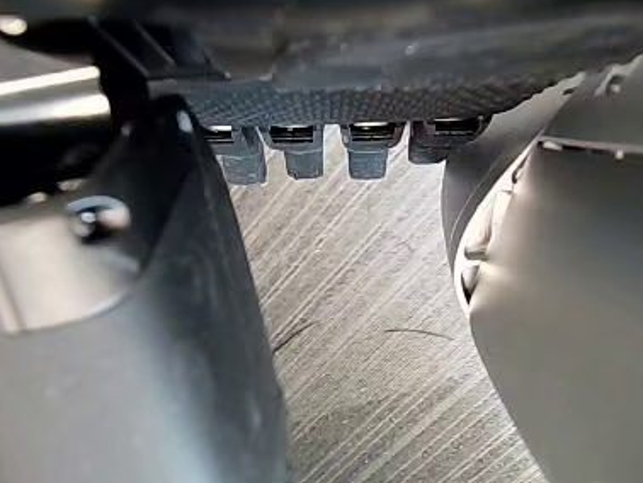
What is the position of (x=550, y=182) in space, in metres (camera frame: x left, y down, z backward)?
(-0.054, -0.014, -0.120)

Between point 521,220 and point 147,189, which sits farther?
point 521,220

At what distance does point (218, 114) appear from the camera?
0.298ft

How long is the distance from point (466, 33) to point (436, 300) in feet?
1.92

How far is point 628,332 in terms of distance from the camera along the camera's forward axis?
0.09 metres

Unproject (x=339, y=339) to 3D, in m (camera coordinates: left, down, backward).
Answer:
(-0.024, 0.124, -0.640)

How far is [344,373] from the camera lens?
0.65m

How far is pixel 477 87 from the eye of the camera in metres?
0.08

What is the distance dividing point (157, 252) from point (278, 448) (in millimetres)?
34

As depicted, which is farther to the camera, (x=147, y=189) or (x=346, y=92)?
(x=346, y=92)

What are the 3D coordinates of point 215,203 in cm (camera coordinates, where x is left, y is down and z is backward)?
(1.3, -0.5, -6.4)

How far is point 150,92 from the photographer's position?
0.217 feet

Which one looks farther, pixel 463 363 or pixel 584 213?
pixel 463 363

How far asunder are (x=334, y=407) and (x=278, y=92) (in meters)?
0.64

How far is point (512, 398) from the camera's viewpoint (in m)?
0.11

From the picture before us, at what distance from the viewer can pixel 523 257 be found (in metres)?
0.12

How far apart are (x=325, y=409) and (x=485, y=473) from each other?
0.23m

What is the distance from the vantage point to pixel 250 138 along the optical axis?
0.11 m

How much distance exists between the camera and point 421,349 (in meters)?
0.63

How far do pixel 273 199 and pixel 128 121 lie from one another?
1.806 feet

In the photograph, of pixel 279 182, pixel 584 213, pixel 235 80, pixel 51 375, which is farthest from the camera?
pixel 279 182

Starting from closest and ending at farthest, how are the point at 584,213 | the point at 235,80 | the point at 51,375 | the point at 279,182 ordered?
the point at 51,375 < the point at 235,80 < the point at 584,213 < the point at 279,182

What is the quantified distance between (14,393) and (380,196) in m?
0.55
